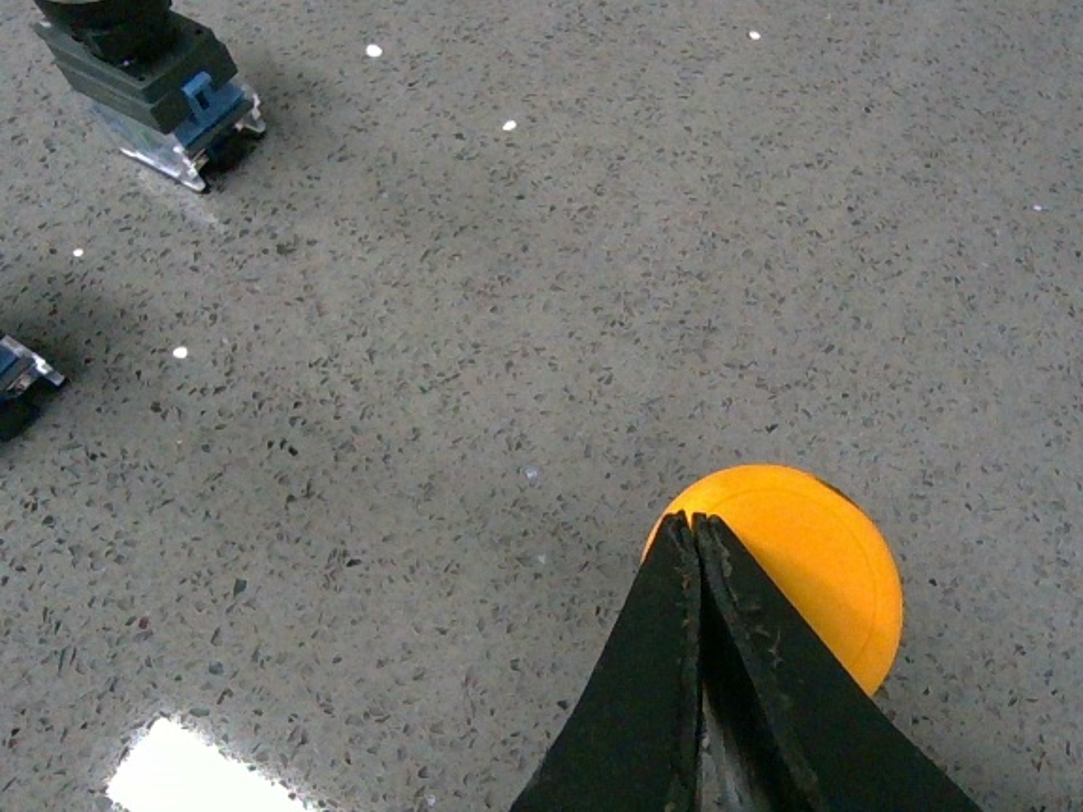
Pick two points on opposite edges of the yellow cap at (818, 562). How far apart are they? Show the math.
Actual size ≈ 3.4 cm
Edge pixels: (713, 472), (901, 633)
Size in the image = √((901 - 713)² + (633 - 472)²) = 248 px
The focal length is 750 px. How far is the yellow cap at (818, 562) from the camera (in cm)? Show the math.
Distance = focal length · actual size / size in the image = 750 · 3.4 / 248 = 10.3 cm
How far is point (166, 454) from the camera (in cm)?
18.6
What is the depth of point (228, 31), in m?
0.254
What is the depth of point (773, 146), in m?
0.248
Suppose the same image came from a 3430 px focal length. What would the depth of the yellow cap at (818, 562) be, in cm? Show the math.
Distance = focal length · actual size / size in the image = 3430 · 3.4 / 248 = 47.0 cm
